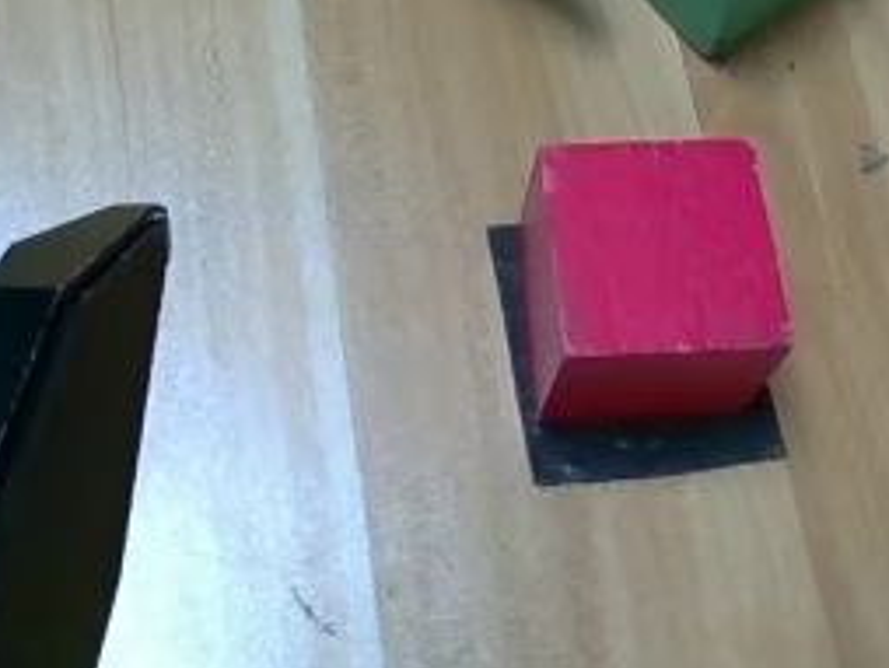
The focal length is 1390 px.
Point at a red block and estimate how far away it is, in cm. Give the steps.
Pixel: (649, 246)
Edge pixels: (648, 140), (662, 416)
Apparent size = sqrt((662 - 648)^2 + (416 - 140)^2) = 276 px
Physical size ≈ 5.2 cm
Distance = focal length * physical size / apparent size = 1390 * 5.2 / 276 = 26.2 cm
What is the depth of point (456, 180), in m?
0.29
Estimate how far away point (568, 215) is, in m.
0.24
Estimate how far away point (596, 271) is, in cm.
23.9
